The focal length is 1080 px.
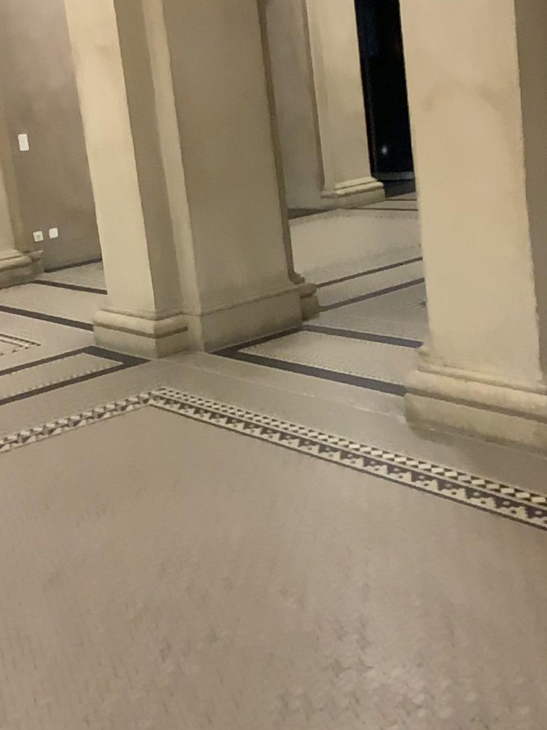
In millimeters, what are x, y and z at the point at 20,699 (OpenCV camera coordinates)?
(-611, 797, 2686)

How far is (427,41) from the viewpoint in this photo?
154 inches

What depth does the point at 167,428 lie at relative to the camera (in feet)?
15.0

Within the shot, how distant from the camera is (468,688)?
252 cm

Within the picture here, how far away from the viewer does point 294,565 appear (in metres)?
3.20

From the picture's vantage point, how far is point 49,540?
3567 millimetres

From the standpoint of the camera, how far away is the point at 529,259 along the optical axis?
382 centimetres

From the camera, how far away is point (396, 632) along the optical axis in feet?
9.14

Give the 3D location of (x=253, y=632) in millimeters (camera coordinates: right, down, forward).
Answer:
(-51, 681, 2858)

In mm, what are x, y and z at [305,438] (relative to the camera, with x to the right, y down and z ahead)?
(123, 284, 4275)

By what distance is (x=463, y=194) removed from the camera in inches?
157

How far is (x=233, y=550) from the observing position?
11.0 ft
